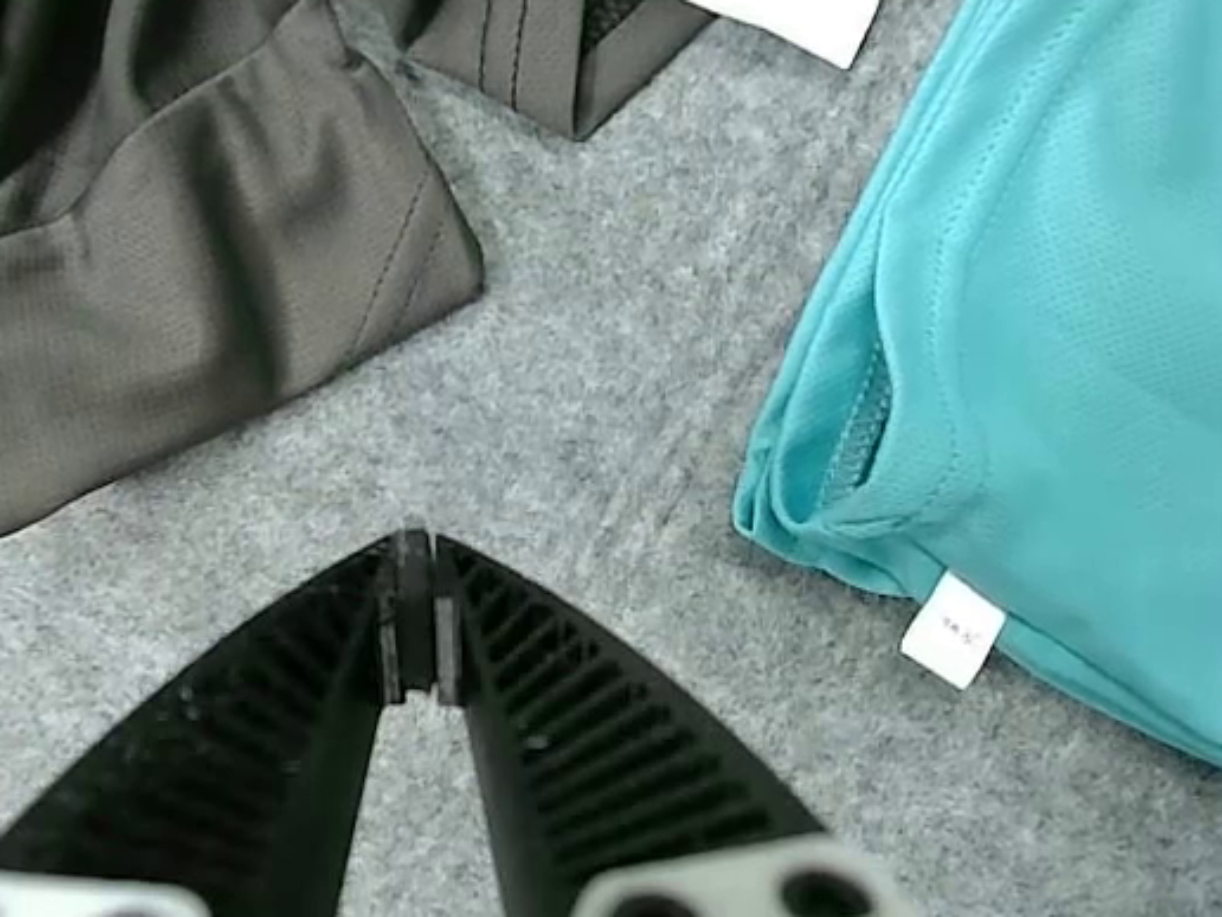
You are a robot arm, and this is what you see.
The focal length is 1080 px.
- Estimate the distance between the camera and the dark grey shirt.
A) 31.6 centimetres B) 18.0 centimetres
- B
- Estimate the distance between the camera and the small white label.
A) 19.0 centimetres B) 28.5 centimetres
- A
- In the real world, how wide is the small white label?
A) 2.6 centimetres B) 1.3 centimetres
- B
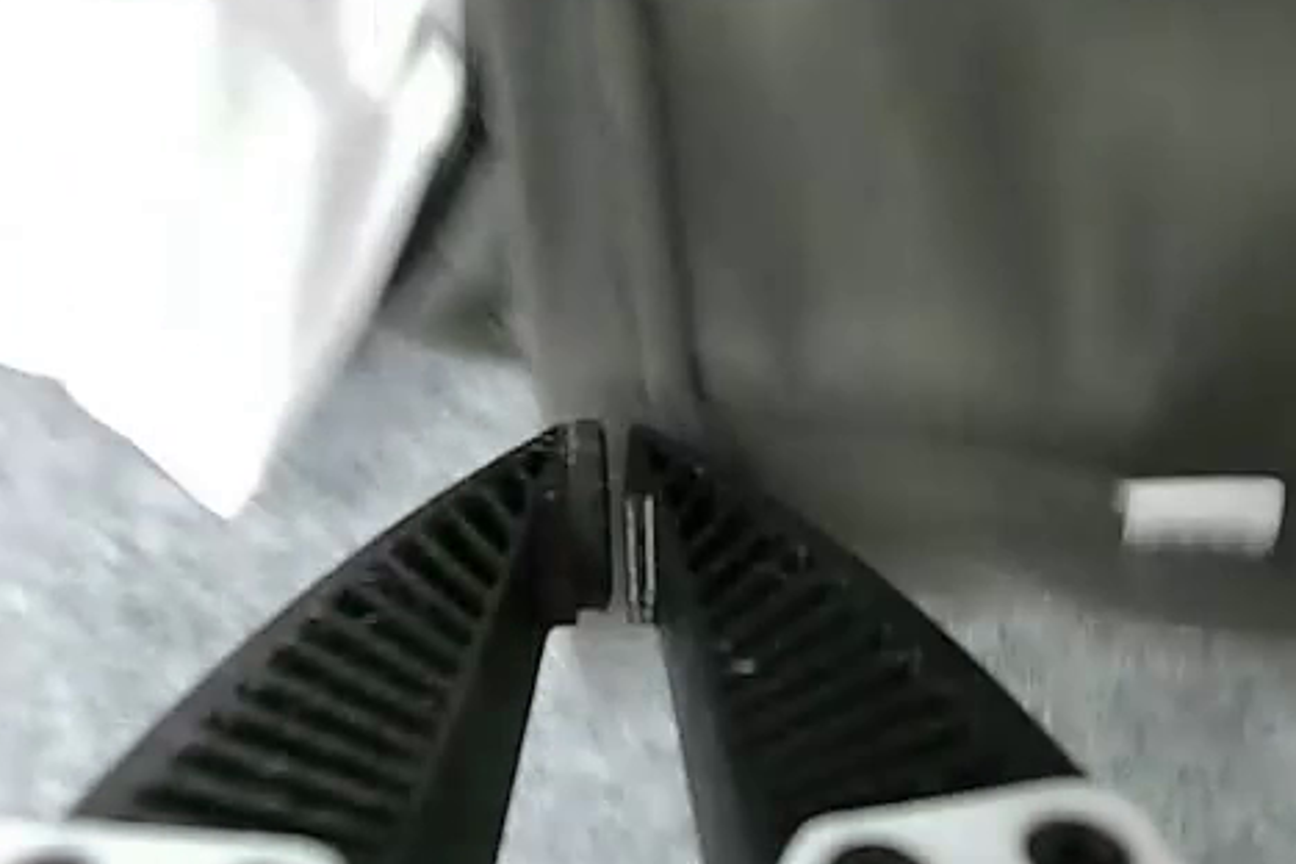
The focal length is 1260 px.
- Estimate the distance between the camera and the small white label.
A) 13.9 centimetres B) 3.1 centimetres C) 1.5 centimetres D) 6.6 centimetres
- A
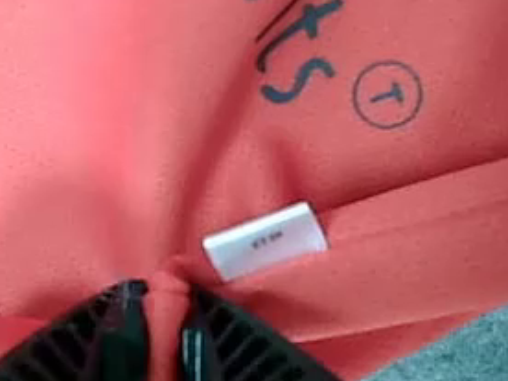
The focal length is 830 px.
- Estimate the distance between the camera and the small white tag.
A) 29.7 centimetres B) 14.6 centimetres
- B
